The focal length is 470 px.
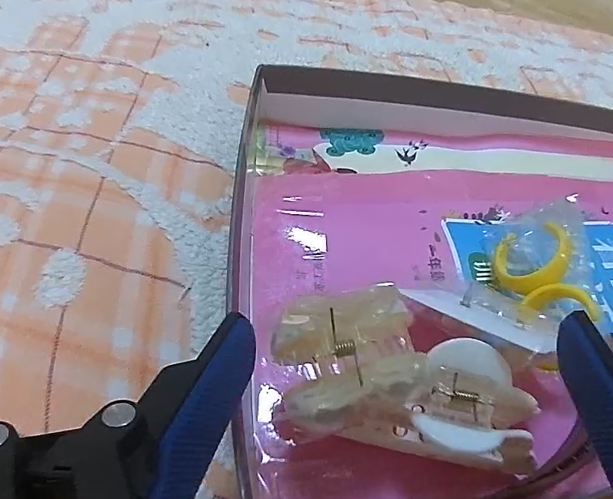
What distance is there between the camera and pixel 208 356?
0.10 meters

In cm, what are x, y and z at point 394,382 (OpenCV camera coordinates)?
(2.5, 4.1, 13.9)

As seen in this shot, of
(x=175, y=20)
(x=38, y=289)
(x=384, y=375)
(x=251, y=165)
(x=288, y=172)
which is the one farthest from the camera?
(x=175, y=20)

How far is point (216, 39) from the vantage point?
328 mm

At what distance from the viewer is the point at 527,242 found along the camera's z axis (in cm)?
19.4

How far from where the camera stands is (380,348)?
15.1 cm

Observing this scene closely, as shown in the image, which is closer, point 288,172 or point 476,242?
point 476,242

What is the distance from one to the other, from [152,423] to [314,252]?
14.0 centimetres

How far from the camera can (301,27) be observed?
1.168ft

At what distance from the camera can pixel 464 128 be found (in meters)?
0.27

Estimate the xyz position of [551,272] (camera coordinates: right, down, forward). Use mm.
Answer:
(100, 11, 178)

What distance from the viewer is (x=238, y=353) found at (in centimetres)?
11.2

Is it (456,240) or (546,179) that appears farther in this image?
(546,179)

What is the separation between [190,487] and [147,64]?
288 mm

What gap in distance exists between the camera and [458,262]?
0.21 meters

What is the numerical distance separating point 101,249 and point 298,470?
0.12m

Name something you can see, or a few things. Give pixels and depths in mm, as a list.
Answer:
- orange-and-white fleecy blanket (18, 171): 218 mm
- shallow brown box (449, 94): 260 mm
